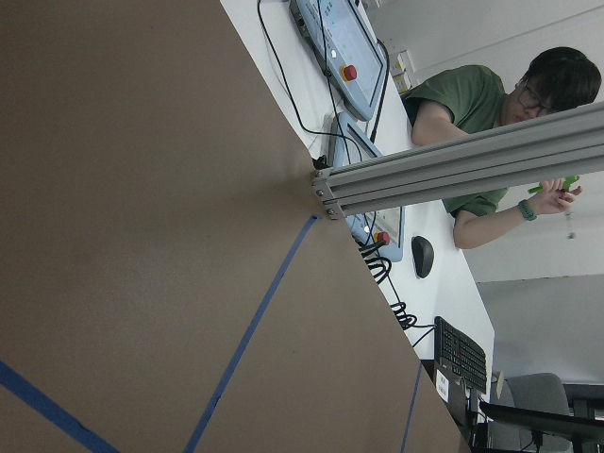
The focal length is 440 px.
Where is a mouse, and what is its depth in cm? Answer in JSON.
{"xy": [422, 249], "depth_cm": 111.2}
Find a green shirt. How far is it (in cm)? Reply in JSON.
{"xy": [470, 90], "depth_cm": 126.0}
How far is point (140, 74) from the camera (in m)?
0.383
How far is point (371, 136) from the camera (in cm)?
98.3
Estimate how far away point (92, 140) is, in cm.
33.9
